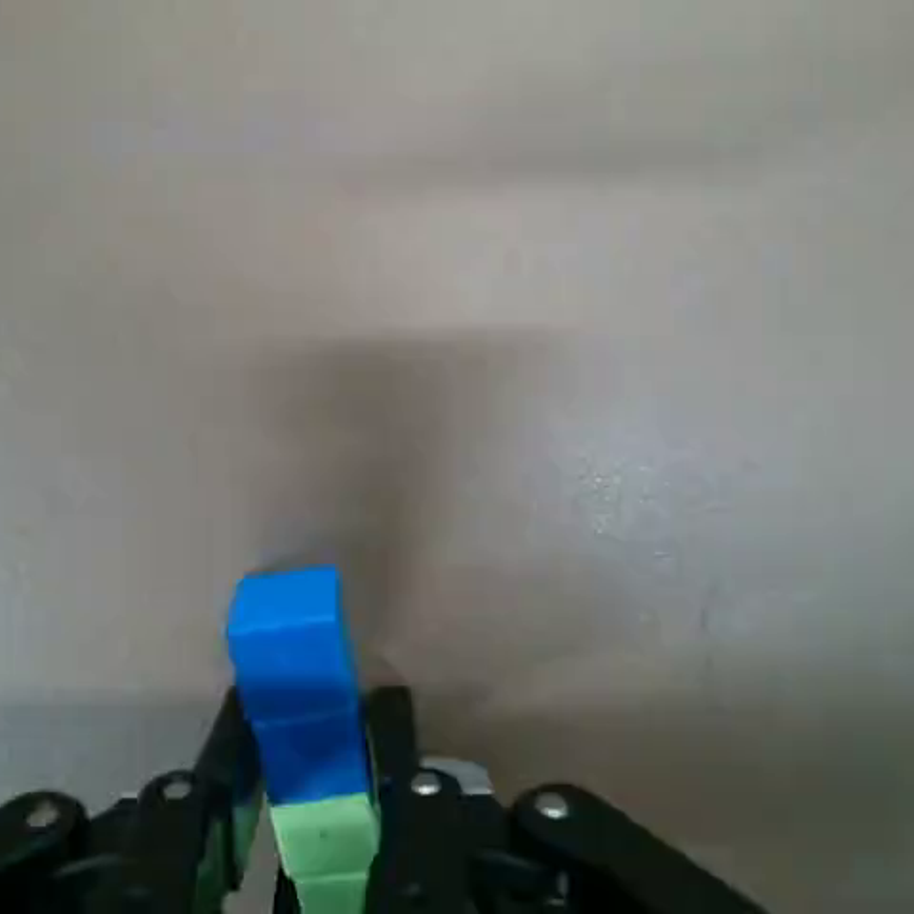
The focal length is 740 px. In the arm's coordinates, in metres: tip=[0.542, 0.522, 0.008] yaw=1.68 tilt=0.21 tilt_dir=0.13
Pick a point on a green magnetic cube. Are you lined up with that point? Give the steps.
Green magnetic cube: pixel (324, 836)
Spot straight below the gripper: (327, 718)
Error right in the picture ≈ 0.000 m
Error up in the picture ≈ -0.005 m
Picture right, in the arm's axes = (cos(yaw), sin(yaw)) = (cos(1.68), sin(1.68)) = (-0.109, 0.994)
Picture up, in the arm's axes = (-sin(yaw), cos(yaw)) = (-0.994, -0.109)
Move = error right × picture right + error up × picture up = 0.000 × (-0.109, 0.994) + (-0.005) × (-0.994, -0.109) = (0.005, 0.001) m
Target = tip + move = (0.542, 0.522) + (0.005, 0.001) = (0.547, 0.523) m
Distance to move = √(0.005² + 0.001²) = 0.005 m
Lined up (within 0.02 m)? 0.005 < 0.02, so yes
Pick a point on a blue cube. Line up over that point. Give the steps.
Blue cube: pixel (286, 636)
Spot straight below the gripper: (327, 718)
Error right in the picture ≈ -0.005 m
Error up in the picture ≈ 0.036 m
Picture right, in the arm's axes = (cos(yaw), sin(yaw)) = (cos(1.68), sin(1.68)) = (-0.109, 0.994)
Picture up, in the arm's axes = (-sin(yaw), cos(yaw)) = (-0.994, -0.109)
Move = error right × picture right + error up × picture up = -0.005 × (-0.109, 0.994) + 0.036 × (-0.994, -0.109) = (-0.035, -0.009) m
Target = tip + move = (0.542, 0.522) + (-0.035, -0.009) = (0.507, 0.513) m
Distance to move = √((-0.035)² + (-0.009)²) = 0.036 m
Lined up before moving (within 0.02 m)? 0.036 ≥ 0.02, so no
